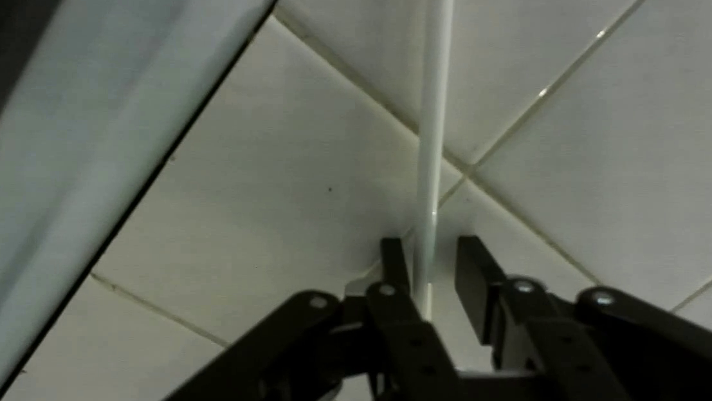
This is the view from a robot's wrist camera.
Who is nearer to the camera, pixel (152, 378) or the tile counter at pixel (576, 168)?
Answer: The tile counter at pixel (576, 168)
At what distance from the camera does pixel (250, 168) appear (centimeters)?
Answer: 15.3 centimeters
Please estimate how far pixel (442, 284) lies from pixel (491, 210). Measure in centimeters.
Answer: 3.4 centimeters
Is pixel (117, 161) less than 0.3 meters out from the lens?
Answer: Yep
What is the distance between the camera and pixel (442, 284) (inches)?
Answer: 7.0 inches
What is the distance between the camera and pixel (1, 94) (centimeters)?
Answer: 13.9 centimeters
